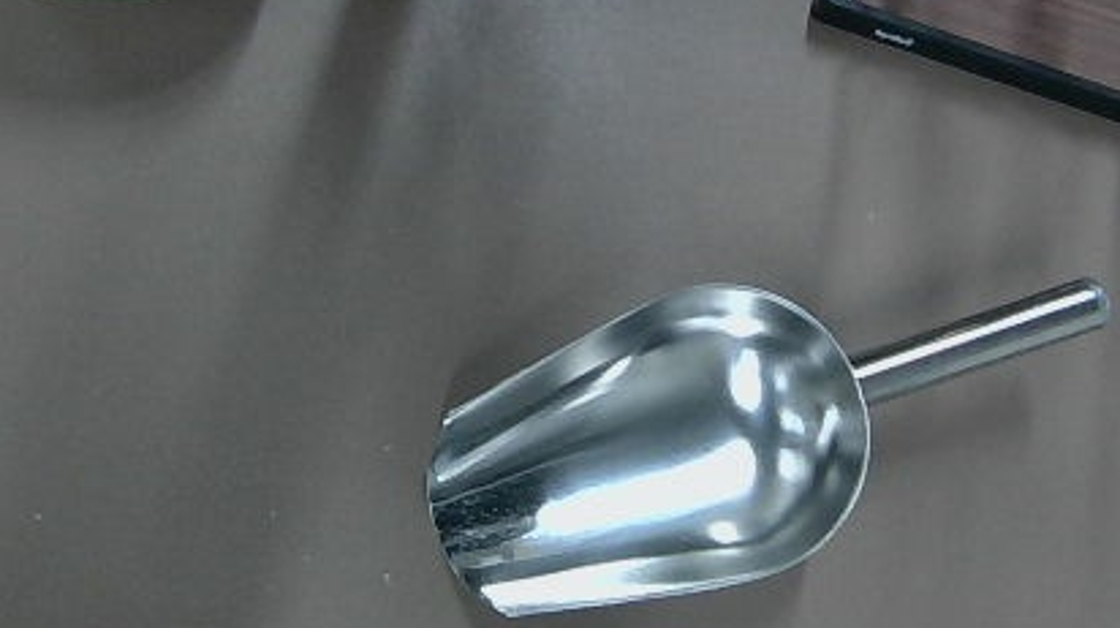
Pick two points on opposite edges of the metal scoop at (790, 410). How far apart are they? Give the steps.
True size ~ 24.4 cm
Edges: (439, 528), (1107, 305)
Apparent size = sqrt((1107 - 439)**2 + (528 - 305)**2) = 704 px
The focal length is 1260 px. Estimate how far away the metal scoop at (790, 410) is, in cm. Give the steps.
Distance = focal length * true size / apparent size = 1260 * 24.4 / 704 = 43.7 cm
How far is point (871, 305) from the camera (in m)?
0.480
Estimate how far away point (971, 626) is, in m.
0.454
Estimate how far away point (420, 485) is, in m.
0.435
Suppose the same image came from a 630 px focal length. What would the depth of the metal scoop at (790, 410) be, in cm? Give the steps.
Distance = focal length * true size / apparent size = 630 * 24.4 / 704 = 21.8 cm
